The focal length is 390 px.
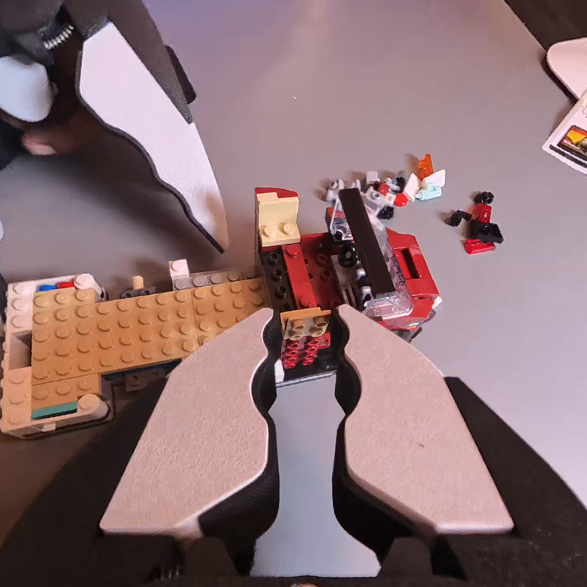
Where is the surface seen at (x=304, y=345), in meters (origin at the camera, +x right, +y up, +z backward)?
(0.005, -0.023, -0.158)

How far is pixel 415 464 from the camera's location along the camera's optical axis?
0.069 m

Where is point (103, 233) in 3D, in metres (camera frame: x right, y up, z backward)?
(-0.099, 0.028, -0.214)

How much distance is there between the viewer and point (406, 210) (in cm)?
23.8

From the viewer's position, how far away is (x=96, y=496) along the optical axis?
65mm

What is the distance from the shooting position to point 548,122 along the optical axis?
0.952 ft

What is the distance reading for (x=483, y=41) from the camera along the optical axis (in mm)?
333

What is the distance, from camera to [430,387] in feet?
0.288

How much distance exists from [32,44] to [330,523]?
0.209 metres

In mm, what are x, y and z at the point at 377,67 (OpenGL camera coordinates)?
(63, 160, -304)

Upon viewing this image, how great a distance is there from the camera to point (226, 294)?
17.7 cm

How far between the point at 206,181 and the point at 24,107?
7.9cm

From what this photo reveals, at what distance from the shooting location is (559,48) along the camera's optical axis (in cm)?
32.9

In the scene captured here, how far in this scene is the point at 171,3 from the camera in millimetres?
320
